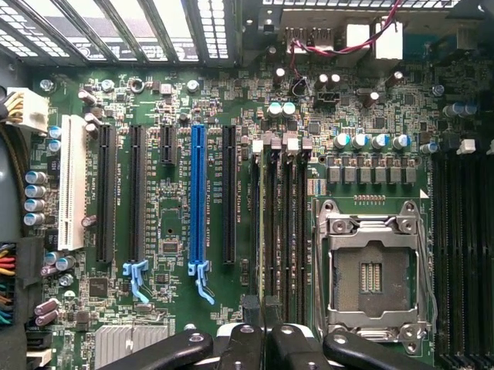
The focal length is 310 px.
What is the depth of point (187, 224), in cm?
20.7
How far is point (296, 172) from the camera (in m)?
0.207
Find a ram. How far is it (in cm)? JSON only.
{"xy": [257, 230], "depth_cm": 20.4}
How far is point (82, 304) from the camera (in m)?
0.203
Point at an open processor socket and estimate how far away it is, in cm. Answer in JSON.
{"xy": [371, 270], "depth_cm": 20.5}
